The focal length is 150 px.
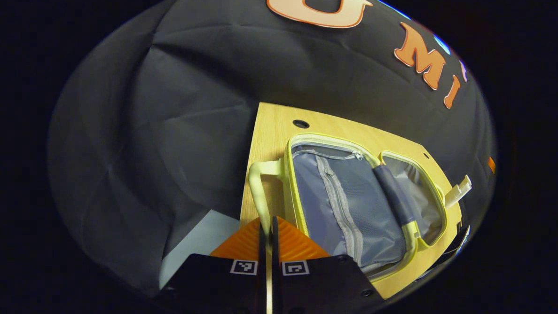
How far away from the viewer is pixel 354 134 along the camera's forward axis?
0.466m

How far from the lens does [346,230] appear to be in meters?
0.167

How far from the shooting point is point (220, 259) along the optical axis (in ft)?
0.190

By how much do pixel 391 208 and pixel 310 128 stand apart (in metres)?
0.328

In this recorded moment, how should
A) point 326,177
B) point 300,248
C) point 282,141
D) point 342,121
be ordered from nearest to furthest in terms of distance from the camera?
point 300,248 → point 326,177 → point 282,141 → point 342,121

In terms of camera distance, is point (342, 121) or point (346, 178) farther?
point (342, 121)

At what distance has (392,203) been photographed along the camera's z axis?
0.695 ft

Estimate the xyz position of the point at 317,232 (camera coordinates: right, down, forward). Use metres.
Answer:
(0.049, 0.104, 0.159)

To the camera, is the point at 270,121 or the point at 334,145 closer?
the point at 334,145

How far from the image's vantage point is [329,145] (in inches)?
11.44

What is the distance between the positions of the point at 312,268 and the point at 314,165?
0.700ft

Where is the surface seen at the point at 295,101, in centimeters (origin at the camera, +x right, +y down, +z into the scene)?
(6.6, -23.6, 53.1)

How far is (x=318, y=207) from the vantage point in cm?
19.3

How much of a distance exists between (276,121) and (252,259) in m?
0.402

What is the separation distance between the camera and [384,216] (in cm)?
19.3

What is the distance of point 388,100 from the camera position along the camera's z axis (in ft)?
1.456

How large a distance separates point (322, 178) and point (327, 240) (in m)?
0.115

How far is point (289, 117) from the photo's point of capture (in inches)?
18.25

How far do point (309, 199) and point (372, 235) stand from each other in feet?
0.405

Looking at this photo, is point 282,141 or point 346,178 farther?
point 282,141

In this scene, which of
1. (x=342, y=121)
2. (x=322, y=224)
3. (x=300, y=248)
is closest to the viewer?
(x=300, y=248)

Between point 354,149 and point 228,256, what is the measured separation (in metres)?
0.320

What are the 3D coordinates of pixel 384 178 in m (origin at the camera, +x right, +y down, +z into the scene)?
(0.216, 0.048, 0.249)
